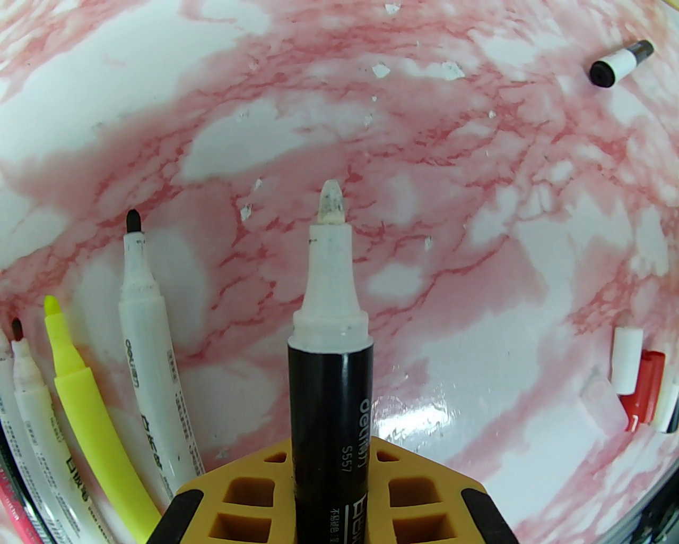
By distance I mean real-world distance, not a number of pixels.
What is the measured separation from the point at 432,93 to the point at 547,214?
2.54 inches

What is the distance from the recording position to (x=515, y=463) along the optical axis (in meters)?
0.117

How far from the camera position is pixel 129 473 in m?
0.091

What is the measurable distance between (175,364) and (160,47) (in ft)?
0.374

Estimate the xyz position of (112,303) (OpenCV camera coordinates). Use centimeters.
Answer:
(-7.0, 0.9, 9.9)

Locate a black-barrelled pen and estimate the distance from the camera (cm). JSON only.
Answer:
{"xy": [329, 382], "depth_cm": 5.4}

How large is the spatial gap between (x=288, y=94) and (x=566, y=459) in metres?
0.195

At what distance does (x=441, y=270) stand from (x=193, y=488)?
0.096 m

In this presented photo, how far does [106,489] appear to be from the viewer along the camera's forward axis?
0.273 feet

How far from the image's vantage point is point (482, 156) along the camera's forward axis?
4.60 inches

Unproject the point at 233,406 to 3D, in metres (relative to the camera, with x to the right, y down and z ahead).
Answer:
(-0.030, 0.041, 0.104)

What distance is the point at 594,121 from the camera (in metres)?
0.128

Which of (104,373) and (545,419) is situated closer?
(104,373)

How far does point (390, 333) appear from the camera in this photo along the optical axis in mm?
111

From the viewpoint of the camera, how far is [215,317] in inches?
4.08

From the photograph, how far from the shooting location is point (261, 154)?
4.19 inches
